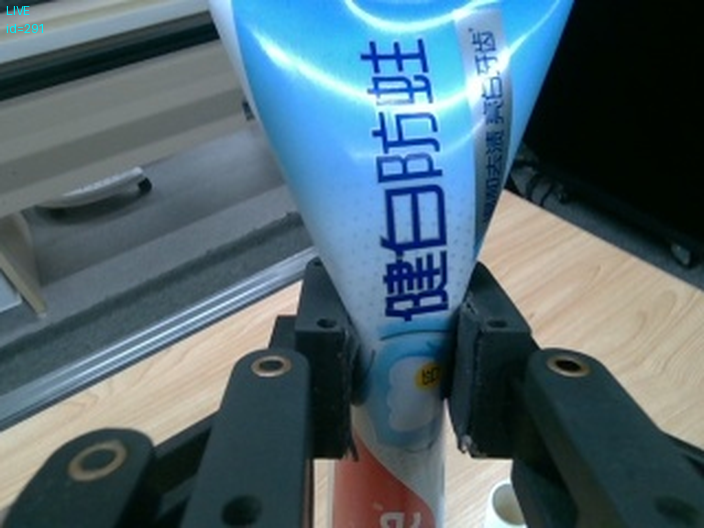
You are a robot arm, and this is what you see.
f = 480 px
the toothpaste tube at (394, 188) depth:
7.7 centimeters.
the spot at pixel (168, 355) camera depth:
45.0 centimeters.
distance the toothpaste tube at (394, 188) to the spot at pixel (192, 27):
115.7 centimeters.
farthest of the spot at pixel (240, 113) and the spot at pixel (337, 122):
The spot at pixel (240, 113).
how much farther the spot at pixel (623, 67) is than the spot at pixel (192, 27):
16.1 centimeters.
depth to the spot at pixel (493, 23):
7.6 centimeters.
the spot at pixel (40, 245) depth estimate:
173.9 centimeters.
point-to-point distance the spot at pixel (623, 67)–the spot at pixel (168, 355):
128.8 centimeters.
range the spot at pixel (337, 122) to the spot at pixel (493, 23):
3.0 centimeters.
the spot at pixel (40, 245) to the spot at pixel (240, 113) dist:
92.8 centimeters.
